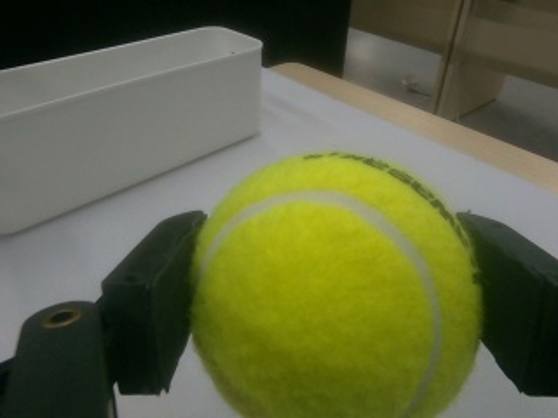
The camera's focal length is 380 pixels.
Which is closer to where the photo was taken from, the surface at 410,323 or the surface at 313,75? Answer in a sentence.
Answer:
I'd say the surface at 410,323.
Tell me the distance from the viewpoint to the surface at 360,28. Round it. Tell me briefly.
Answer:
Maybe 193 centimetres.
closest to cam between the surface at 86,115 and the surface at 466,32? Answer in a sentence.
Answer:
I'd say the surface at 86,115.
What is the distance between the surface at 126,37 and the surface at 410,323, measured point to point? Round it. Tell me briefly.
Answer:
Around 129 centimetres.
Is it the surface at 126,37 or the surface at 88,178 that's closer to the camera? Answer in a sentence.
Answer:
The nearer one is the surface at 88,178.
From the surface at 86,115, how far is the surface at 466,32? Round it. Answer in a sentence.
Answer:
It comes to 169 centimetres.
